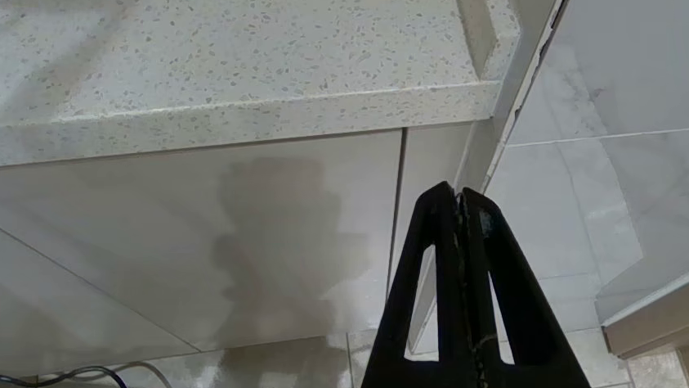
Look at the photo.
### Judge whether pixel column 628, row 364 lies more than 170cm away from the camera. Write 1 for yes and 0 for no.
0

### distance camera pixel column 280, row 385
approx. 98.3cm

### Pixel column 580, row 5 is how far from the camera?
approx. 22.8cm

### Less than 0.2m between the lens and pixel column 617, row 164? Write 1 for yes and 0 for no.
0

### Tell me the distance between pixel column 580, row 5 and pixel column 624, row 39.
approx. 4.2cm

